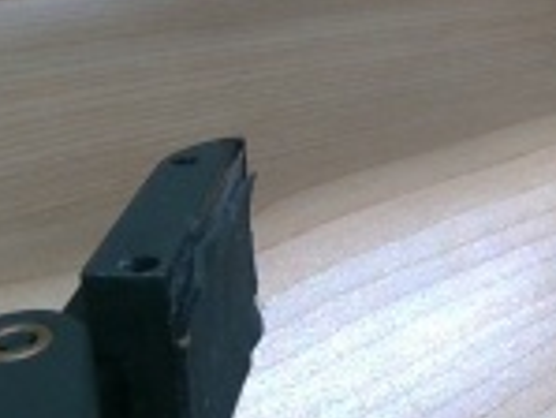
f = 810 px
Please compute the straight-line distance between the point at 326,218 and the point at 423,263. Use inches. I get 1.0 inches.
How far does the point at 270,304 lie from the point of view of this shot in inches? Roughly 7.2 inches from the viewpoint.
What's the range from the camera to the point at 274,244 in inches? About 7.6 inches from the camera.
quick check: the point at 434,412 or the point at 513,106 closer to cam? I'd say the point at 434,412.
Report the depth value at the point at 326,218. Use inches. About 7.9 inches.
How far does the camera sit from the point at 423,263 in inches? About 7.8 inches from the camera.
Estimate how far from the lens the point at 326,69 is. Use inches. It's 9.2 inches away.
